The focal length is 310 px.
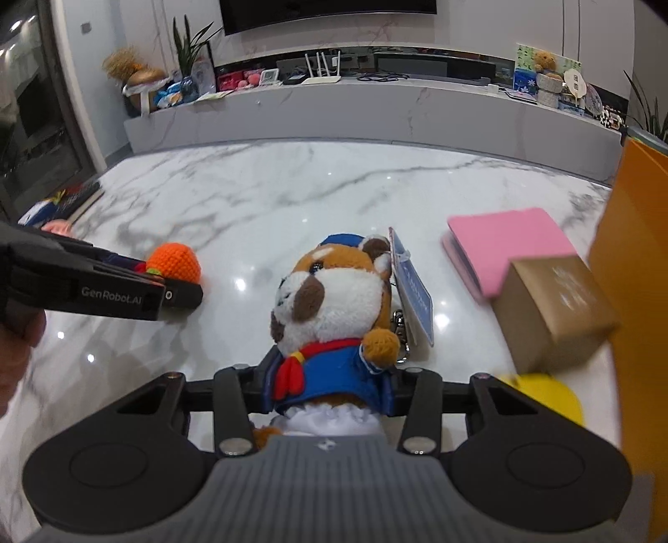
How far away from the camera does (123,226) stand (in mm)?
322

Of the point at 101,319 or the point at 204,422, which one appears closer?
the point at 204,422

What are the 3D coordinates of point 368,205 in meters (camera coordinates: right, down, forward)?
(0.036, -0.072, 0.286)

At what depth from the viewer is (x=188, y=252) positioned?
0.21 meters

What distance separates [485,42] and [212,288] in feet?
5.78

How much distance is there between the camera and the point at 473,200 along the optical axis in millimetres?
283

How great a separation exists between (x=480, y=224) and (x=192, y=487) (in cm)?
23.3

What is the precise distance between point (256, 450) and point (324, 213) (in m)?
0.25

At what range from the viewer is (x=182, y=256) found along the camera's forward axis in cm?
20.1

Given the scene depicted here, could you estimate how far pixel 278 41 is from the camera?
4.668 ft

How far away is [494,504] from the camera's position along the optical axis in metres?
0.04

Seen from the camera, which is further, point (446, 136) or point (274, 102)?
point (274, 102)

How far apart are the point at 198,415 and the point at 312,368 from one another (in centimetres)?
9.4

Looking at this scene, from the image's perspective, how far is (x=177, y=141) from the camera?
183.3cm

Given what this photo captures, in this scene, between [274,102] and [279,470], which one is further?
[274,102]

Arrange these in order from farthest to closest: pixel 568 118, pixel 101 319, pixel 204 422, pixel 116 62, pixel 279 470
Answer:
1. pixel 116 62
2. pixel 568 118
3. pixel 101 319
4. pixel 204 422
5. pixel 279 470

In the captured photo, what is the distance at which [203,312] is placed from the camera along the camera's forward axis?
211 millimetres

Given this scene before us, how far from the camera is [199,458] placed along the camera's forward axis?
50mm

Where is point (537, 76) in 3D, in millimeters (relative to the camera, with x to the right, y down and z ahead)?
(1052, -1038, 1049)

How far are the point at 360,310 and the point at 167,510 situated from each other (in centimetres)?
9.2

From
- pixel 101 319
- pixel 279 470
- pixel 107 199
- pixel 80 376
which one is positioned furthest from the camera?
pixel 107 199

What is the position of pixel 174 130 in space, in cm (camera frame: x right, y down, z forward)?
(-105.9, -103.9, 176.7)

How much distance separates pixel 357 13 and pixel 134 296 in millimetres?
1762
